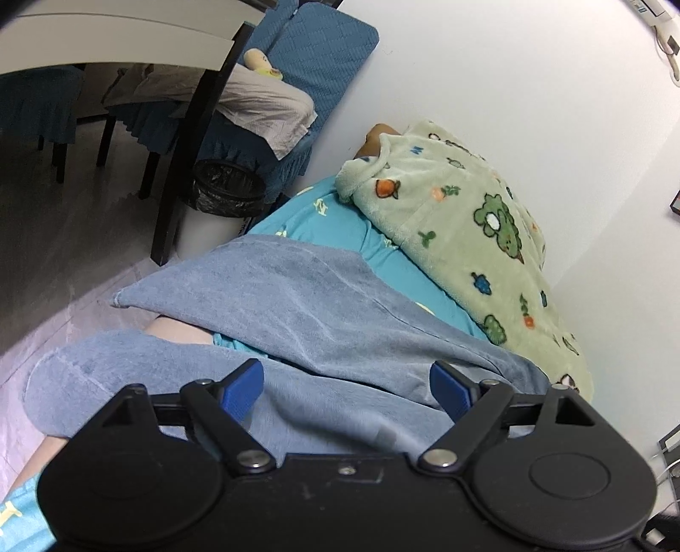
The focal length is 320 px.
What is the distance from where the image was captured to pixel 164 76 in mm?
593

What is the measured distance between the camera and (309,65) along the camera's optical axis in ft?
2.961

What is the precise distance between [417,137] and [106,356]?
0.873 m

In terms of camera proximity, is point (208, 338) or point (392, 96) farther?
point (392, 96)

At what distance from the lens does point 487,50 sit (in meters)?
0.819

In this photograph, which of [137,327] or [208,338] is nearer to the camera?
[208,338]

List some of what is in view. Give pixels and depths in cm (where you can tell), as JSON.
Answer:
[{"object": "black-lined bin", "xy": [225, 187]}, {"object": "turquoise garment", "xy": [335, 221], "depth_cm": 60.3}, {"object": "white wall", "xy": [510, 85], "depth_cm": 86.9}, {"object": "blue denim garment", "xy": [297, 306], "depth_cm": 34.1}, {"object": "green cartoon-print fleece", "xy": [463, 237], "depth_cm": 64.3}]

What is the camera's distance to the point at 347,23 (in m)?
0.819

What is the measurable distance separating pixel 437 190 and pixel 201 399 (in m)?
0.683

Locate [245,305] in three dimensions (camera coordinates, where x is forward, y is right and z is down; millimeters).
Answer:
(305, -102, 14)

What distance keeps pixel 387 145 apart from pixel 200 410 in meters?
0.737

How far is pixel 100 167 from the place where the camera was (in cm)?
85.5

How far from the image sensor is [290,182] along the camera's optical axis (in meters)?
1.008

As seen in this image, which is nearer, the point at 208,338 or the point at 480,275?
the point at 208,338

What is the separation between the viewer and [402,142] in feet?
2.541

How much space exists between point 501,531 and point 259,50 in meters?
1.253

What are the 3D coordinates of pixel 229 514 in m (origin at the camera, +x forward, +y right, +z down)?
(0.042, -0.021, 0.039)

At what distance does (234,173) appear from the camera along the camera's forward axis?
83.6cm
